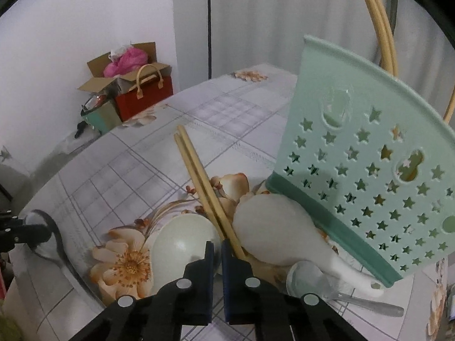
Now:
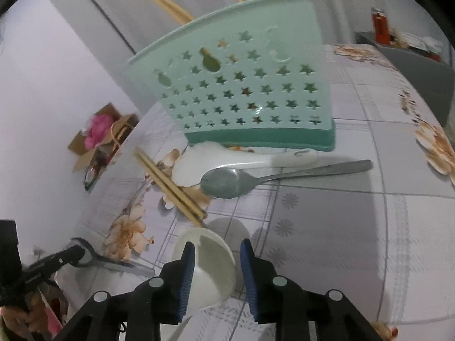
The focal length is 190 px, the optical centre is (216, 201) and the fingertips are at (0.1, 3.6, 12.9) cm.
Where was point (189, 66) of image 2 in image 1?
[385, 143]
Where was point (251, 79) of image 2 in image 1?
[411, 214]
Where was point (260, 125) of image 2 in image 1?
[365, 238]
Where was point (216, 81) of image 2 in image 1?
[387, 183]
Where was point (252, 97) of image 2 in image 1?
[391, 222]
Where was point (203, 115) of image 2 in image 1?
[326, 185]
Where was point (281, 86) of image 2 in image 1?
[418, 237]
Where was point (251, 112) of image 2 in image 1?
[375, 227]
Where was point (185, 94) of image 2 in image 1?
[336, 151]
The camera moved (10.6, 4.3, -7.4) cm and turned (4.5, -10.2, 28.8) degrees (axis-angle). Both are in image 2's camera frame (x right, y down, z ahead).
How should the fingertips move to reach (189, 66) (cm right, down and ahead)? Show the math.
In image 1: (385, 143)
Lens distortion: too large to triangulate
Depth ~ 13.5 cm
Right of the camera ~ -2.4 cm
Down from the camera ~ -11.9 cm
Offset = (right, down, depth) - fingertips = (-2.4, -11.9, 13.5) - (0.1, 3.6, 12.9) = (-2.5, -15.5, 0.6) cm
Between the fingers? no
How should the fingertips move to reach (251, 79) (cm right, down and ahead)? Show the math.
In image 1: (411, 214)
Lens distortion: too large to triangulate
Depth ~ 12.8 cm
Right of the camera ~ 2.9 cm
Down from the camera ~ -9.8 cm
Offset = (right, down, depth) - fingertips = (2.9, -9.8, 12.8) - (0.1, 3.6, 12.9) = (2.8, -13.4, -0.1) cm
Between the fingers? no
